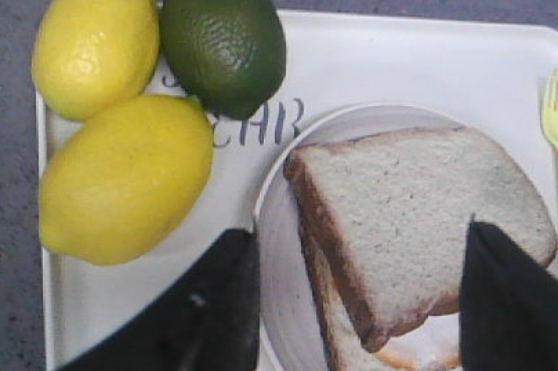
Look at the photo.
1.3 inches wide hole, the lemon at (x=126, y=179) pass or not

No.

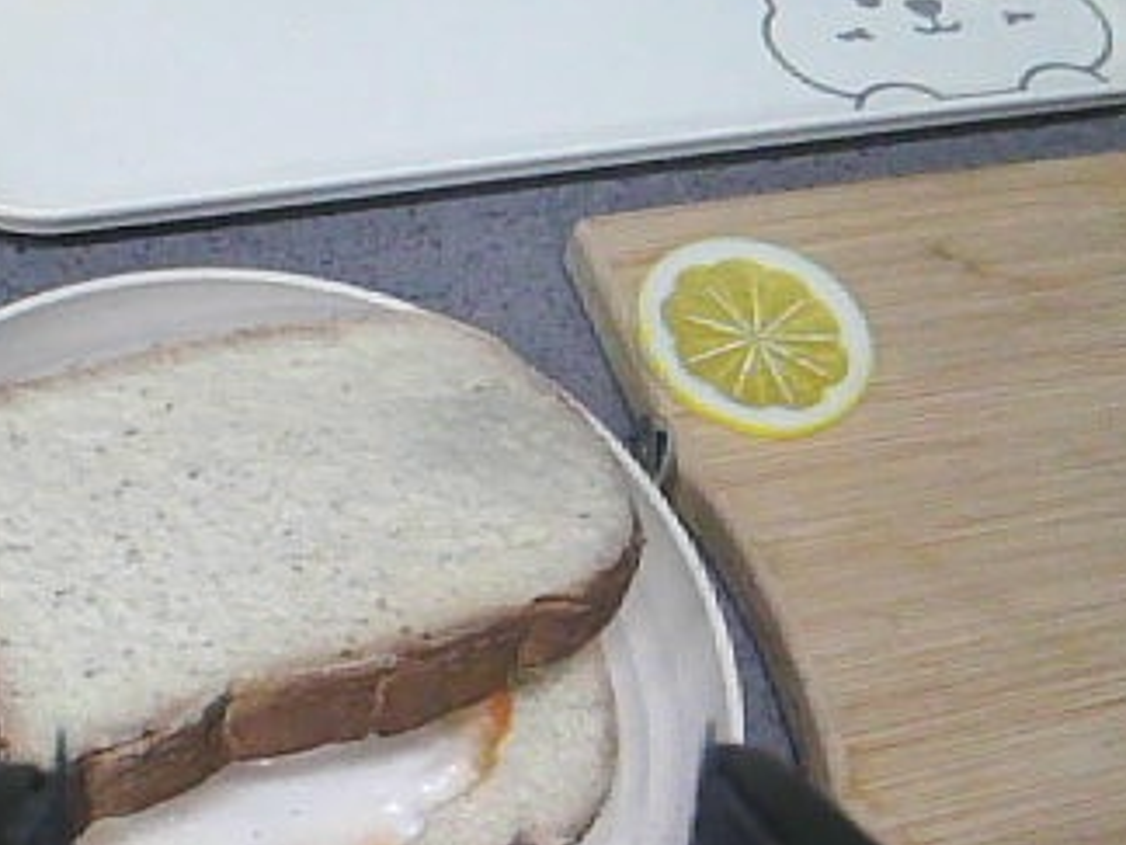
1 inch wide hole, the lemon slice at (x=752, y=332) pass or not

No.

